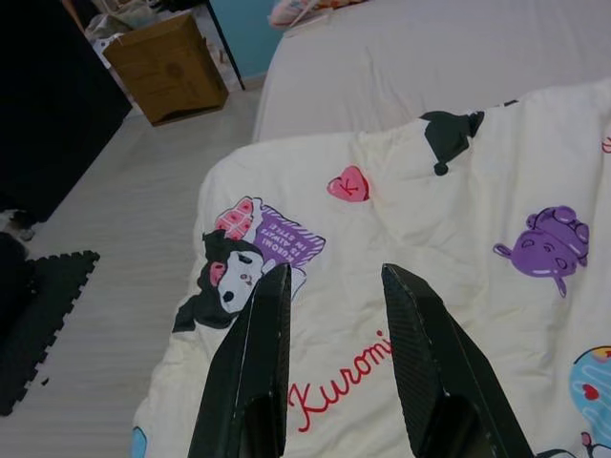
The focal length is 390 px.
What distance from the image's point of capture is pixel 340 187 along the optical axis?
606 mm

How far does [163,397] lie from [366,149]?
18.27 inches

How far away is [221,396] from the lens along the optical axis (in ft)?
0.223

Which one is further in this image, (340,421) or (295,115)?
(295,115)

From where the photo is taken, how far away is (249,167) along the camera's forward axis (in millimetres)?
685

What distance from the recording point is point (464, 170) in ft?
1.851

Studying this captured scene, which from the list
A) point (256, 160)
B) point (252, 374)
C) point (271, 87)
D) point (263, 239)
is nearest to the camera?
point (252, 374)

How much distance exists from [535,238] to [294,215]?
31.7cm

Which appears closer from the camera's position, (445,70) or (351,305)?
(351,305)

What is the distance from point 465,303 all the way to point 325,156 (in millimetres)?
327

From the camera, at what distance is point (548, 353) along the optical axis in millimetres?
389

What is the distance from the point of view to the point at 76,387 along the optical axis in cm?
104.8

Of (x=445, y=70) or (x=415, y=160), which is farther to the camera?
(x=445, y=70)

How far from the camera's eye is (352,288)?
0.493 m

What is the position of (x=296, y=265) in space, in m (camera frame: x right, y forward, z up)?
(-0.014, 0.530, -0.050)

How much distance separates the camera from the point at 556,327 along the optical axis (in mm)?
403

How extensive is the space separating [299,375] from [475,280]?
232mm

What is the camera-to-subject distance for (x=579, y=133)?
547mm

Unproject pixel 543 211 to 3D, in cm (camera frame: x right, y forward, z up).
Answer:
(29.4, 48.7, 2.1)

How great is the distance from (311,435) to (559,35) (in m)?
0.891

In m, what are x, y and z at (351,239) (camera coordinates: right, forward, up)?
(0.062, 0.544, -0.016)

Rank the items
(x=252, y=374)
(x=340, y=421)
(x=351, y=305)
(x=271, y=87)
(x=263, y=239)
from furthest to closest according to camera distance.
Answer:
(x=271, y=87) → (x=263, y=239) → (x=351, y=305) → (x=340, y=421) → (x=252, y=374)

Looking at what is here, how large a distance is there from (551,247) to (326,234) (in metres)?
0.277
